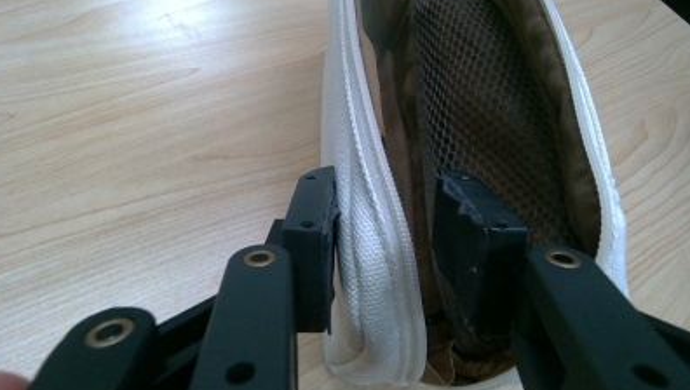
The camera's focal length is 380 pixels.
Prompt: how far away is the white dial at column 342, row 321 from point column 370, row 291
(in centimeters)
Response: not found

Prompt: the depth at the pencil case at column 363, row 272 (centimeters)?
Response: roughly 8.7 cm

